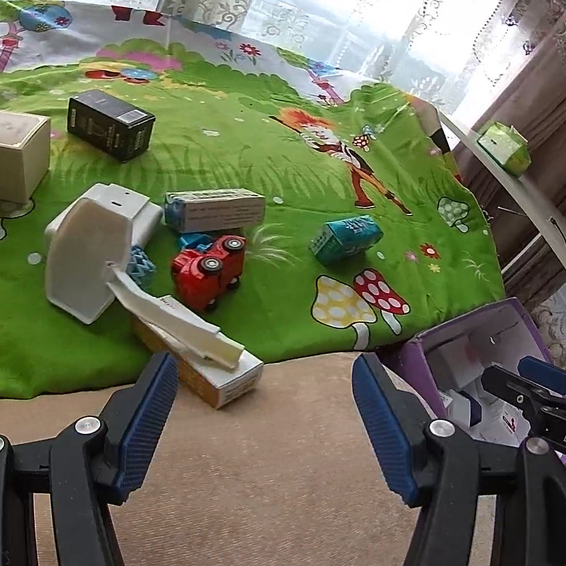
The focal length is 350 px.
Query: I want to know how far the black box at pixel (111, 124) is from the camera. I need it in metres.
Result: Approx. 0.272 m
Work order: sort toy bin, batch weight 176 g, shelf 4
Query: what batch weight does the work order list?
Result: 176 g
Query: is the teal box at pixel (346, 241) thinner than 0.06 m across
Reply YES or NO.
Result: YES
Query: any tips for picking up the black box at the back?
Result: grip opposite sides, don't crush it
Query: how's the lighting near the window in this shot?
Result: It's bright and washed out behind the sheer curtain.
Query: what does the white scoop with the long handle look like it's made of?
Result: plastic, by the look of it
